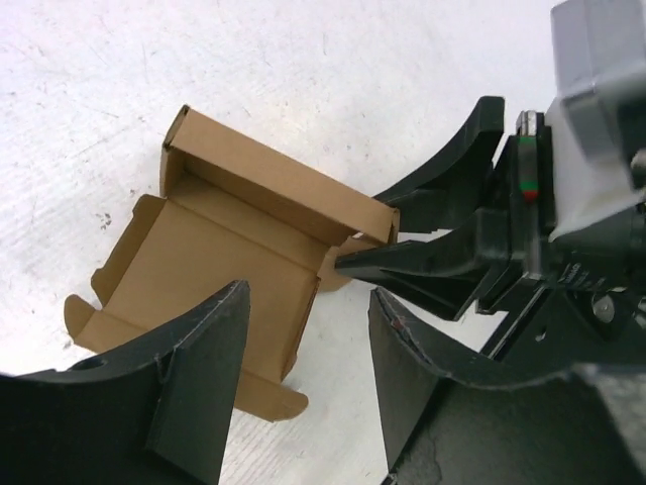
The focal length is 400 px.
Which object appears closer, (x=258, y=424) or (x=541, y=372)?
(x=258, y=424)

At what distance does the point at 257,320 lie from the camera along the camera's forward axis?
0.880 ft

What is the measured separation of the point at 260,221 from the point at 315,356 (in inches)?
4.12

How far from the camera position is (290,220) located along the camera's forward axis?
262 millimetres

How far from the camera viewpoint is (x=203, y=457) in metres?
0.10

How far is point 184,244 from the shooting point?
261 millimetres

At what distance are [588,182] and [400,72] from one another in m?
0.30

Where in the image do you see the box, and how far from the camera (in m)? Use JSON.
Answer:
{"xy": [227, 253], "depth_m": 0.268}

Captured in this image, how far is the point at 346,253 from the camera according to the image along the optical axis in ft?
0.82

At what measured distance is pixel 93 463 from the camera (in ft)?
0.18

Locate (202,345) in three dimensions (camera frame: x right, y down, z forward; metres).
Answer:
(-0.028, 0.023, 0.094)

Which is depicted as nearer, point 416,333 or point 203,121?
point 416,333

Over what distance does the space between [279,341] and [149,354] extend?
0.20 metres

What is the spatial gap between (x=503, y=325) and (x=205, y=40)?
1.157 ft

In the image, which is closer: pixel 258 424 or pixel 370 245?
pixel 370 245

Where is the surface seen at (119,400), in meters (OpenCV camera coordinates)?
(-0.029, 0.022, 0.056)

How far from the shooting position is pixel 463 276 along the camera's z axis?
7.01 inches

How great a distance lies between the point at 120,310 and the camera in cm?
24.2
